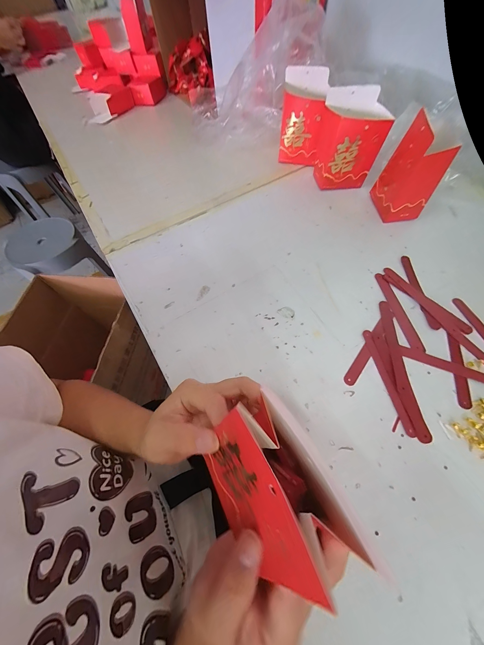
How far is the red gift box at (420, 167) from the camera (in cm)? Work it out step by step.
Endpoints: (423, 108), (384, 223)
True span ≈ 19.9 cm
Apparent span = √((423 - 384)² + (223 - 108)²) = 121 px
Focal length ≈ 230 px
Distance = focal length × true span / apparent span = 230 × 19.9 / 121 = 37.8 cm
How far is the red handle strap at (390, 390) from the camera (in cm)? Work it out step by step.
Endpoints: (365, 331), (413, 438)
True span ≈ 14.6 cm
Apparent span = √((413 - 365)² + (438 - 331)²) = 117 px
Distance = focal length × true span / apparent span = 230 × 14.6 / 117 = 28.7 cm
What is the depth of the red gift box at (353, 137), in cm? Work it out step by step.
Endpoints: (364, 85), (345, 189)
True span ≈ 19.6 cm
Apparent span = √((364 - 345)² + (189 - 85)²) = 106 px
Distance = focal length × true span / apparent span = 230 × 19.6 / 106 = 42.5 cm
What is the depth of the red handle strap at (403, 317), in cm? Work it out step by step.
Endpoints: (378, 274), (419, 351)
True span ≈ 12.6 cm
Apparent span = √((419 - 378)² + (351 - 274)²) = 87 px
Distance = focal length × true span / apparent span = 230 × 12.6 / 87 = 33.3 cm
